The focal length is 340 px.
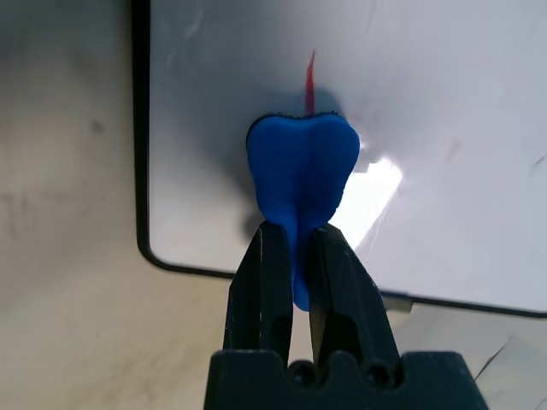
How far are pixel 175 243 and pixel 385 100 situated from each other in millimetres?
98

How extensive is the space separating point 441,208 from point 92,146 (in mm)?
131

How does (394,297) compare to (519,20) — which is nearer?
(519,20)

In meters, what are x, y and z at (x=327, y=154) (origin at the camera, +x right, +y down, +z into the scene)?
(0.018, -0.016, 0.104)

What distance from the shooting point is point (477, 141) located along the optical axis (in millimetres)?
122

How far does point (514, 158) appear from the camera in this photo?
12.6 cm

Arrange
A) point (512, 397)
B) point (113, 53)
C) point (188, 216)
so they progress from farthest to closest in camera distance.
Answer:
point (512, 397) > point (188, 216) > point (113, 53)

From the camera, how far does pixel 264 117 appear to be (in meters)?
0.11

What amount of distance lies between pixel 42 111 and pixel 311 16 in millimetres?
81

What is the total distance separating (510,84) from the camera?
0.11m

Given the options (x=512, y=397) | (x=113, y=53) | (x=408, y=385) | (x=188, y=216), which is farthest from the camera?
(x=512, y=397)

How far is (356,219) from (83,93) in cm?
10.7

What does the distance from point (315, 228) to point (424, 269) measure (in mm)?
75

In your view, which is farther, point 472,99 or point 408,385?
point 472,99

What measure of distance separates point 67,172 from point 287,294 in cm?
7.6

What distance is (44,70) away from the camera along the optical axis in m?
0.09

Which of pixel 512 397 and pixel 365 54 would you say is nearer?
pixel 365 54

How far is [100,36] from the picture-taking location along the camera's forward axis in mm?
93

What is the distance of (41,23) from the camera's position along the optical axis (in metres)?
0.08

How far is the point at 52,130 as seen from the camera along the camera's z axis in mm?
95

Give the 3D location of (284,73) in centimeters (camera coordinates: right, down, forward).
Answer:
(0.5, -4.2, 10.8)

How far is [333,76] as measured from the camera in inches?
4.28

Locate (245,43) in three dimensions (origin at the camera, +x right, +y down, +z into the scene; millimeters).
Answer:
(-7, -50, 103)
